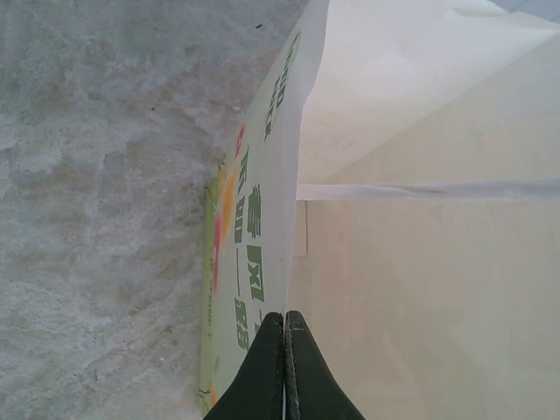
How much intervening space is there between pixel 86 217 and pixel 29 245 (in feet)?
0.16

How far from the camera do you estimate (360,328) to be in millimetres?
274

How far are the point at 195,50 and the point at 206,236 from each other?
8.13 inches

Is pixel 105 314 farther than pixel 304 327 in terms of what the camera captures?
Yes

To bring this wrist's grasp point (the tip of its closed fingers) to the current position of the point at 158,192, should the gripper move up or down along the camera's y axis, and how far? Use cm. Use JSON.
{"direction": "up", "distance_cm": 5.2}

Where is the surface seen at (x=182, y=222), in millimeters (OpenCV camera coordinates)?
(-93, 11, 331)

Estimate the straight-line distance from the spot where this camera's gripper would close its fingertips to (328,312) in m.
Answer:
0.23

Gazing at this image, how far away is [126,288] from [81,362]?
0.218ft

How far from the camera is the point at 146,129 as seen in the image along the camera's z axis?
336 mm

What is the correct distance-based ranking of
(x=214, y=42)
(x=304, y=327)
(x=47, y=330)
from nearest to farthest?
(x=304, y=327) → (x=47, y=330) → (x=214, y=42)

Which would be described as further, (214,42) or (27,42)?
(214,42)

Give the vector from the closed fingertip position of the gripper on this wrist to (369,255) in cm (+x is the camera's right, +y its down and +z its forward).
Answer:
(7.3, 0.3, 18.6)

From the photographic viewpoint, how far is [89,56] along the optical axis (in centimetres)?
33.1

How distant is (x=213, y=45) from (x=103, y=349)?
327 millimetres

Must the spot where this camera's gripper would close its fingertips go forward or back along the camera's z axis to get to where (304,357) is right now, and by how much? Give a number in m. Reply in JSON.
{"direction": "back", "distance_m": 0.028}

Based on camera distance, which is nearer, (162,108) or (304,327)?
(304,327)

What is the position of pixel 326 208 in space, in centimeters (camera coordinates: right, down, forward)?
(4.7, -0.3, 33.9)

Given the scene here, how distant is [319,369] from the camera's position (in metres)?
0.06

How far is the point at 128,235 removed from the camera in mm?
311

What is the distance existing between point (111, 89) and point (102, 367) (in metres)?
0.25

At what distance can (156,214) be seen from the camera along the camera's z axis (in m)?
0.32

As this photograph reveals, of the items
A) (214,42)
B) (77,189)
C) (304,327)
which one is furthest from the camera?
(214,42)

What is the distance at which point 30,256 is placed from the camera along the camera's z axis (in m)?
0.28

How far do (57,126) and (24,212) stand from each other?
82mm

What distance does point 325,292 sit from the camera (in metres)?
0.32

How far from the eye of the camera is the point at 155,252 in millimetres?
317

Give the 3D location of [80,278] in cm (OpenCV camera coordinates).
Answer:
(-17.0, 5.7, 29.0)
